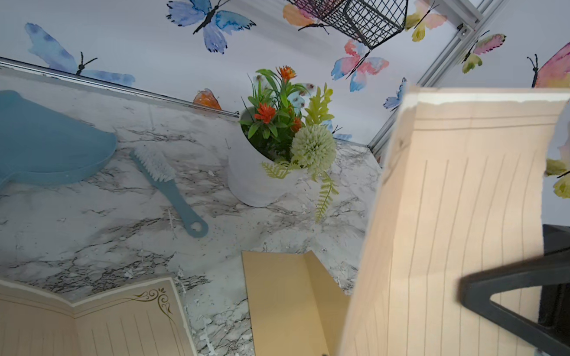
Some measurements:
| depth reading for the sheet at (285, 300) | 17 inches. |
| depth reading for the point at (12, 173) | 14 inches. |
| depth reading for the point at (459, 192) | 5 inches. |
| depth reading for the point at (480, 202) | 6 inches. |
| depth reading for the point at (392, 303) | 6 inches. |
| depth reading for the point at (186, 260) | 16 inches. |
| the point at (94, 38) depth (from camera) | 20 inches. |
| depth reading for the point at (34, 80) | 19 inches. |
